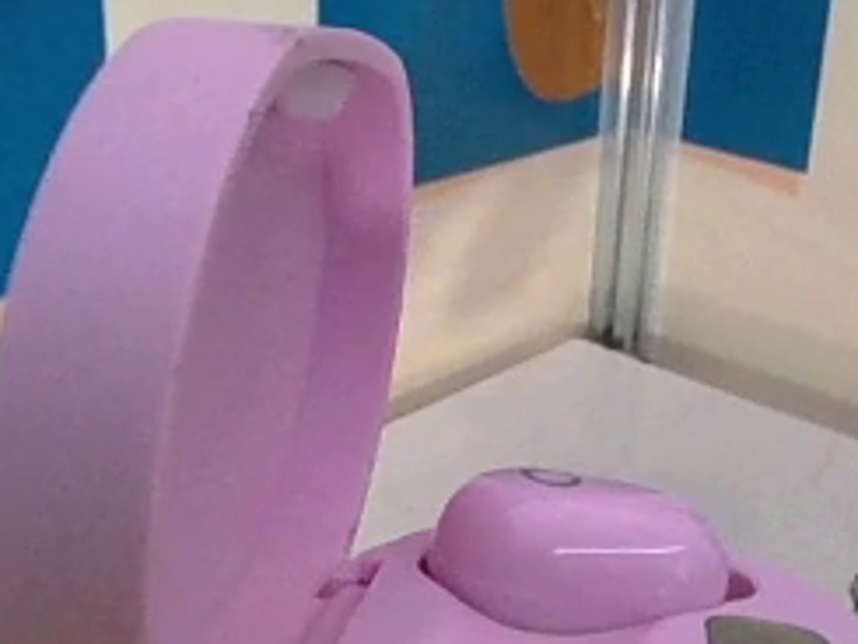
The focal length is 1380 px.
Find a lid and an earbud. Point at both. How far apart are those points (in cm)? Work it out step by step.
Lid: at (138, 372), depth ≈ 5.9 cm
Earbud: at (551, 547), depth ≈ 8.7 cm
Difference across the image ≈ 2.1 cm
Depth difference = 8.7 − 5.9 = 2.8 cm
Straight-line distance = √(difference across the image² + depth difference²) = √(2.1² + 2.8²) = 3.5 cm
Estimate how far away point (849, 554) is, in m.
0.703
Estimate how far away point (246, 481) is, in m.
0.092
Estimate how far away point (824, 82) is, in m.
0.863
